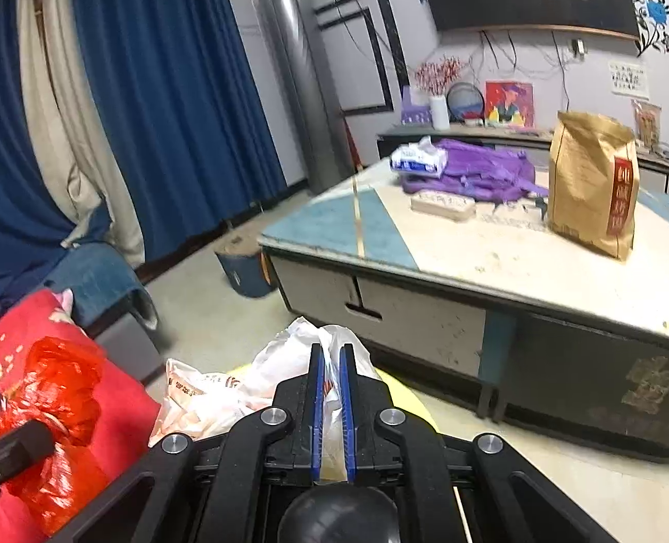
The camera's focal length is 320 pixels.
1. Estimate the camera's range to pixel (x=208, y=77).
1.71 meters
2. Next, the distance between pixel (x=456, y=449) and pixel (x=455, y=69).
1.99 meters
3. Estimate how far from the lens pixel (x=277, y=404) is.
0.08 meters
